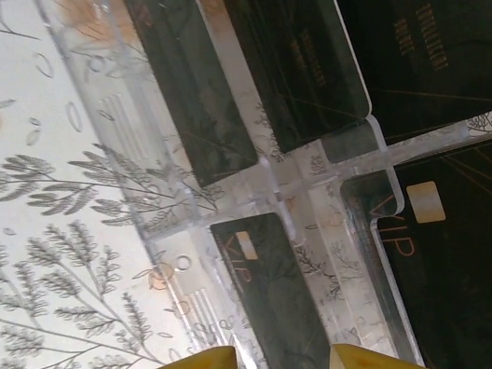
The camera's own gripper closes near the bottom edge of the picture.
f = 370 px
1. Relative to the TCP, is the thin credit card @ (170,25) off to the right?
no
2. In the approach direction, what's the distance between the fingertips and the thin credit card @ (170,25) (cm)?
approx. 6.9 centimeters
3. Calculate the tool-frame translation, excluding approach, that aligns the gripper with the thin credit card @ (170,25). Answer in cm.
left 3.8 centimeters, up 8.1 centimeters
